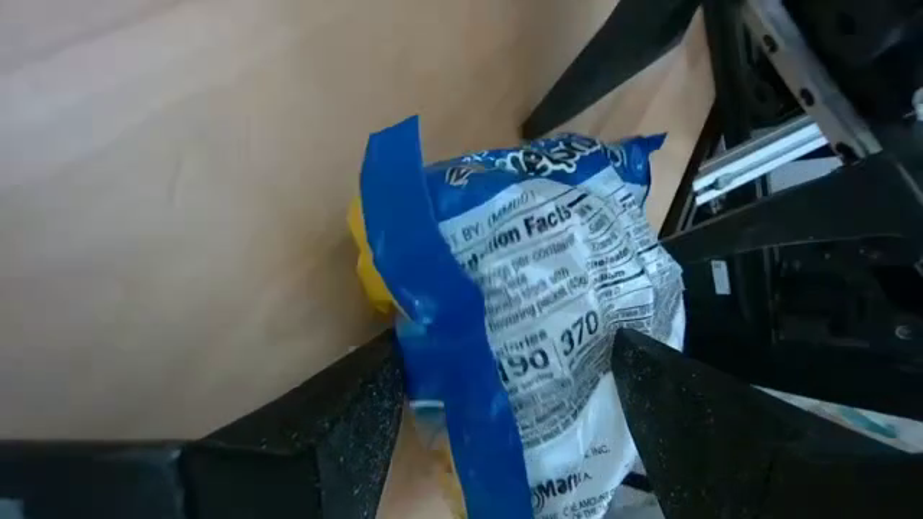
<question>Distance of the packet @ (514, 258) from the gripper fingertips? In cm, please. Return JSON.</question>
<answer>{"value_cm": 2.4}</answer>
